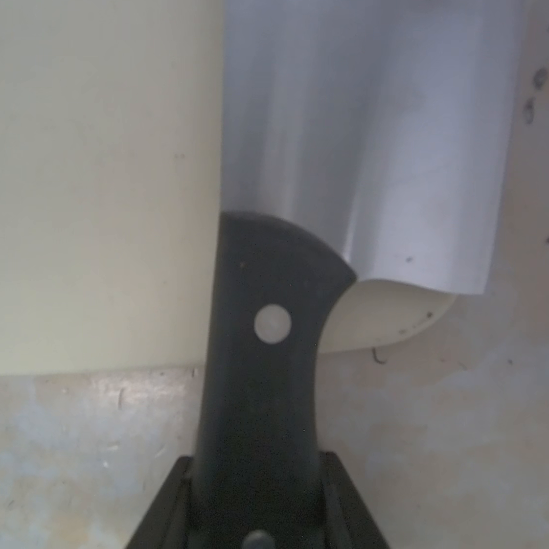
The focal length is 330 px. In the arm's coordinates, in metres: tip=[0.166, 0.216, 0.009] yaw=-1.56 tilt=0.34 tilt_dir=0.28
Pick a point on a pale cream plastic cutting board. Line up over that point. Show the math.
Pale cream plastic cutting board: pixel (2, 124)
Going straight down, the gripper lands at: (253, 452)
Error right in the picture: about -0.064 m
Error up in the picture: about 0.085 m
Picture right, in the arm's axes = (cos(yaw), sin(yaw)) = (cos(-1.56), sin(-1.56)) = (0.011, -1.000)
Picture up, in the arm's axes = (-sin(yaw), cos(yaw)) = (1.000, 0.011)
Move = error right * picture right + error up * picture up = -0.064 * (0.011, -1.000) + 0.085 * (1.000, 0.011) = (0.084, 0.065) m
New position = tip + move = (0.166, 0.216) + (0.084, 0.065) = (0.250, 0.281) m
Distance to move = sqrt(0.084^2 + 0.065^2) = 0.106 m
Lined up before moving (within 0.02 m)? 0.106 >= 0.02, so no
